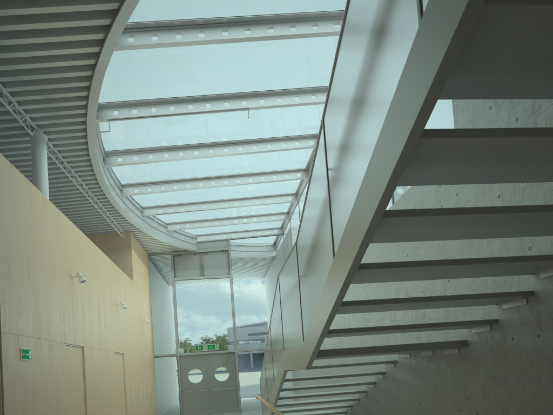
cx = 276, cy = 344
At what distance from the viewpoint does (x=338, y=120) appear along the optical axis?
8.94ft

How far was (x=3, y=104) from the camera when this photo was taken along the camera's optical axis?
587cm

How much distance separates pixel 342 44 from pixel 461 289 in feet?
8.57

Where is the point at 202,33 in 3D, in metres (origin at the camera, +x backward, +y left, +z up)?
(-6.05, 0.98, 4.11)

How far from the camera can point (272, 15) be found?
5.93 m

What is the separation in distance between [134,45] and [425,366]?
5.37 metres

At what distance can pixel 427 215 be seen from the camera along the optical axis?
2329 millimetres

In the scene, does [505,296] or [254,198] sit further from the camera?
[254,198]

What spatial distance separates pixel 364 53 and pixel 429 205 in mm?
3037

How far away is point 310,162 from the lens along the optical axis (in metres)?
10.9

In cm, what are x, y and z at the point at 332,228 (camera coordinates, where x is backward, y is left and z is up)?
(-303, -37, 77)

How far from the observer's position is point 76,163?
8.24 meters

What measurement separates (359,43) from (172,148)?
7790mm

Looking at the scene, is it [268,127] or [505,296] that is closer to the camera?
[505,296]

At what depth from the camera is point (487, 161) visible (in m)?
2.10

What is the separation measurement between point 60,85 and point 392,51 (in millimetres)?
5671

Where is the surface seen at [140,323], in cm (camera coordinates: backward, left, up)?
(-1335, 397, 61)

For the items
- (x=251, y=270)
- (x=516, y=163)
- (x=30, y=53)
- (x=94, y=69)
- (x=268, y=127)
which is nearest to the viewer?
(x=516, y=163)

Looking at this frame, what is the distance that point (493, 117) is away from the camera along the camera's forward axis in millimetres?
3751

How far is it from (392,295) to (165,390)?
36.2 feet

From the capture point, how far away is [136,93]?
7.19 m

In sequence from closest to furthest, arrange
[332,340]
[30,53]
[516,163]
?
[516,163], [30,53], [332,340]

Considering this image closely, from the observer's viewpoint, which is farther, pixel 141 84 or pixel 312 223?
pixel 141 84
